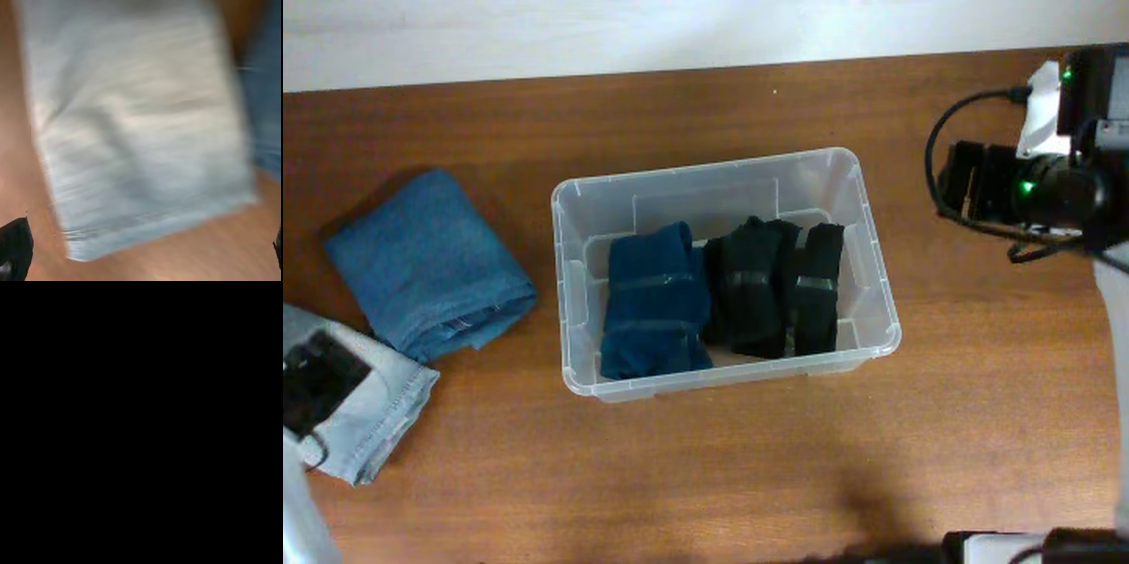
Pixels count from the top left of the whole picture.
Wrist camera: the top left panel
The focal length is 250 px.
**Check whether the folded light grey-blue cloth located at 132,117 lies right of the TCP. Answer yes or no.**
No

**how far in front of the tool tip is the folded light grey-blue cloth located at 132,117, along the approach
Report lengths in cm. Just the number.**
11.5

